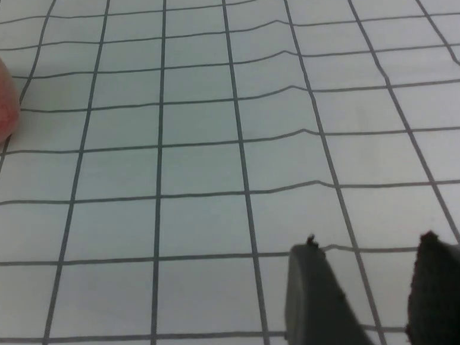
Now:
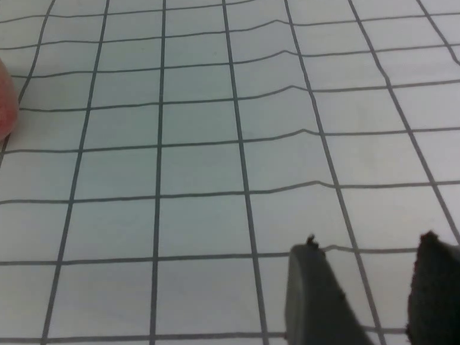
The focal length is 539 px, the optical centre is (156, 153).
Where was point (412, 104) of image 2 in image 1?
[411, 104]
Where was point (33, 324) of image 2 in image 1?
[34, 324]
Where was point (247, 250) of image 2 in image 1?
[248, 250]
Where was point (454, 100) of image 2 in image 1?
[454, 99]
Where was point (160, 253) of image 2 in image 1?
[161, 253]
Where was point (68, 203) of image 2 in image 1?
[69, 203]
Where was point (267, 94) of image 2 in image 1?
[267, 95]
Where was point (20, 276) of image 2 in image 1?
[22, 277]
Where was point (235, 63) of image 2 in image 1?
[236, 64]
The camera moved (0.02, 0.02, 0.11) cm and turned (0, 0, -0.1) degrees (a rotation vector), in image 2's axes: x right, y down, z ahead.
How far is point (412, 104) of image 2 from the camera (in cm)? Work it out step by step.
Same point in image 1: (411, 104)
Lens distortion: small
Corrected for the turn = (411, 104) rotated by (0, 0, 0.1) degrees = (411, 104)
Parallax in x = 411 − 412 = -1 px, too small to triangulate
Depth by eye ≈ 31.7 cm
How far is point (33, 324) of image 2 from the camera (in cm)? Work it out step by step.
Same point in image 1: (34, 324)
Lens distortion: small
Corrected for the turn = (34, 324) rotated by (0, 0, 0.1) degrees = (34, 324)
Parallax in x = 34 − 33 = 1 px, too small to triangulate
Depth by eye ≈ 24.2 cm
